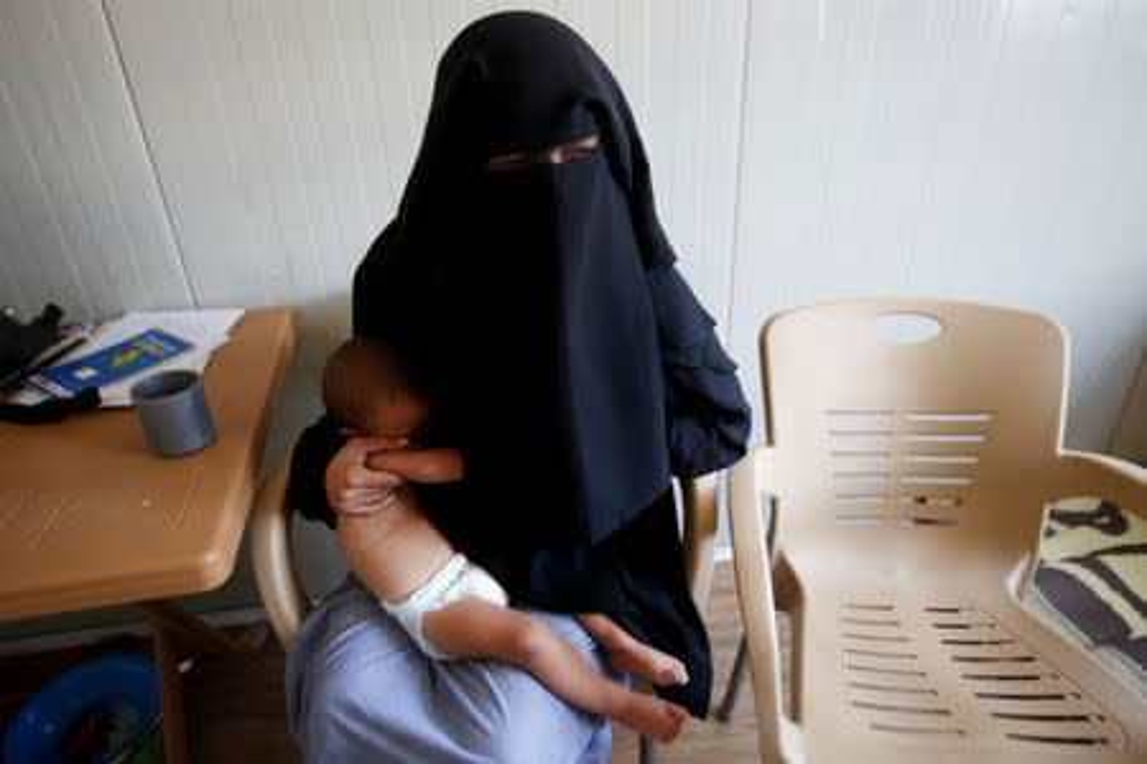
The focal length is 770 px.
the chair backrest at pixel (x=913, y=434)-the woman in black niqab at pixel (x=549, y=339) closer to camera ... woman in black niqab
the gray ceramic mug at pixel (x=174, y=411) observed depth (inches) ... 37
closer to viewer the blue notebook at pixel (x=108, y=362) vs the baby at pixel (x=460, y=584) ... baby
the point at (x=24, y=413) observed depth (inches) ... 40
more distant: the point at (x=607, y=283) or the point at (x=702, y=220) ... point at (x=702, y=220)
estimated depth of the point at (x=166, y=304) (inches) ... 53
